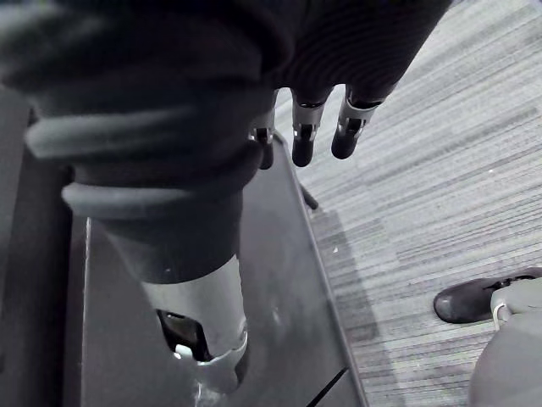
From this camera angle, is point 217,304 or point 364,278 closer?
point 217,304

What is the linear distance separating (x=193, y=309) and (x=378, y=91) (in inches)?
3.78

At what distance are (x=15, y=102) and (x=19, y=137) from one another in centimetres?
2.2

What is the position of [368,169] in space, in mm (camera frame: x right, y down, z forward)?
(265, -112, 649)

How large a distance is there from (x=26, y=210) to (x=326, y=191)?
25.39 inches

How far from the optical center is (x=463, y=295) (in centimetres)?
46.9

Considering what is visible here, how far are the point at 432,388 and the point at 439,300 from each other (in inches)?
6.84

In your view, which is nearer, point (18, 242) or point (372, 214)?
point (18, 242)

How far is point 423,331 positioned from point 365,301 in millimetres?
120

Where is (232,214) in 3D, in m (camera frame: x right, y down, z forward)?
(-0.008, 0.000, 0.065)

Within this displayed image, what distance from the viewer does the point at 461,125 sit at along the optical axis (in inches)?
22.35

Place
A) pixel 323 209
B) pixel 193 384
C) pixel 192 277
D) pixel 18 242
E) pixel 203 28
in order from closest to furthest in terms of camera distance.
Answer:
pixel 203 28 → pixel 192 277 → pixel 18 242 → pixel 193 384 → pixel 323 209

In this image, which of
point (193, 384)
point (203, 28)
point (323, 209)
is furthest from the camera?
point (323, 209)

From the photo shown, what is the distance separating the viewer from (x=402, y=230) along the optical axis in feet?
1.90

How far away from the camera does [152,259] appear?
0.199 feet

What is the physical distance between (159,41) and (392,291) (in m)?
0.64

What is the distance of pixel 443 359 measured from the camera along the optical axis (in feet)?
1.63

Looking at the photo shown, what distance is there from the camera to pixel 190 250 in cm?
6.1

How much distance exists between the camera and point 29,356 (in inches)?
3.91

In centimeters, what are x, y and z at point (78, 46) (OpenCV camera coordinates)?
(-2.6, -2.4, 3.6)

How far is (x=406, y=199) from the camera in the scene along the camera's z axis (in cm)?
58.8

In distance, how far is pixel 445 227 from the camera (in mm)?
538
